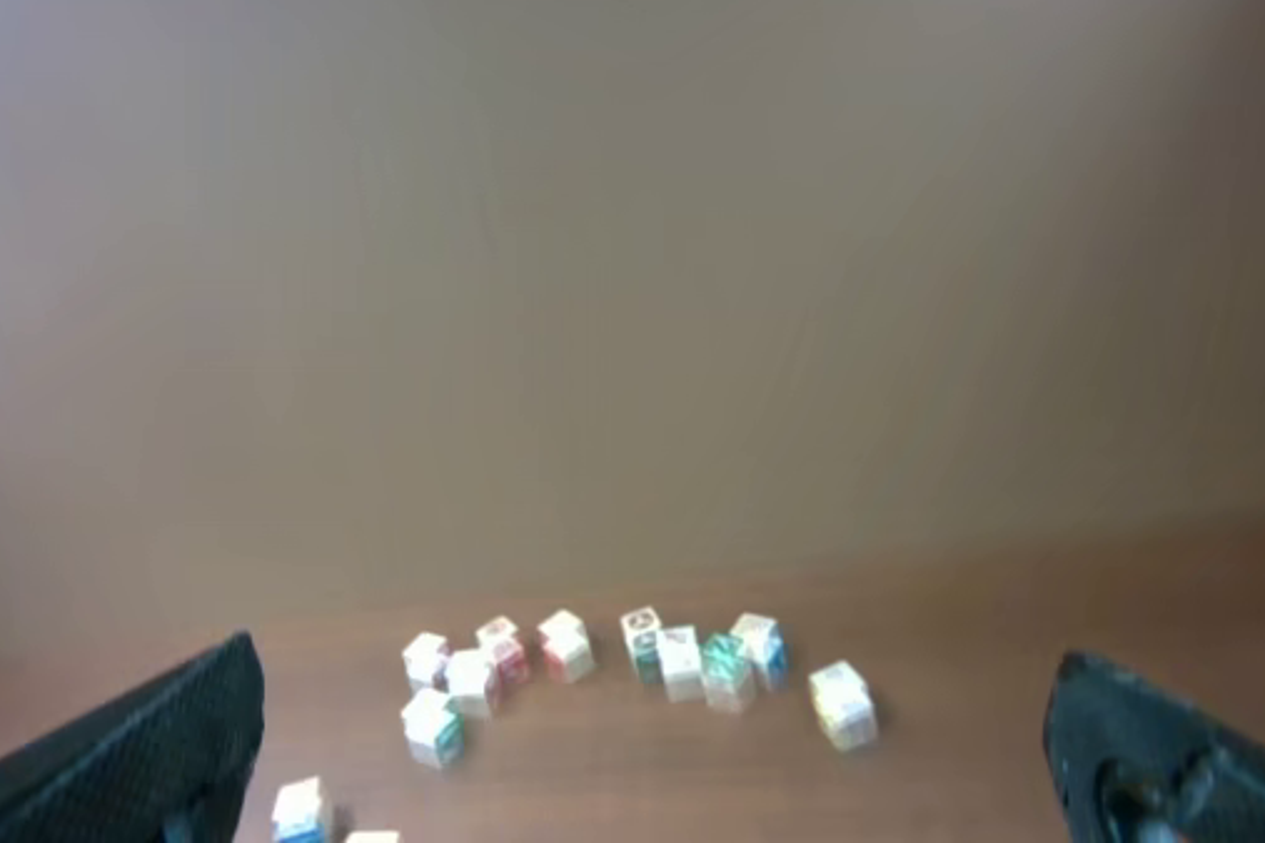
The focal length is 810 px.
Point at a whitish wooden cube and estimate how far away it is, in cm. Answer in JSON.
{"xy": [677, 639], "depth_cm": 64.4}
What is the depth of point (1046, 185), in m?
0.61
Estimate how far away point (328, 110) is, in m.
0.64
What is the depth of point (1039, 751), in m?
0.52
